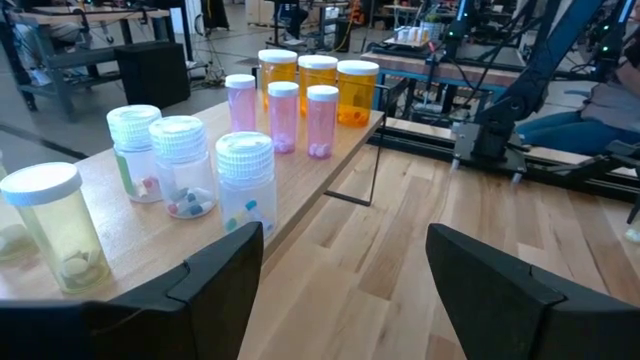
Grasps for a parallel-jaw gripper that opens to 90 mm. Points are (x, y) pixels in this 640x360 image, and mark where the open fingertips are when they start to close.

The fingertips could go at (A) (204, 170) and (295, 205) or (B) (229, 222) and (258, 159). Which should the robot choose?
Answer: B

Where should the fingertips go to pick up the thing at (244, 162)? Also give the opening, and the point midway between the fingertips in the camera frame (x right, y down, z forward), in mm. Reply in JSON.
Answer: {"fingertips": [[198, 189], [294, 187]], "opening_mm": 57, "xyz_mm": [-45, 3, 194]}

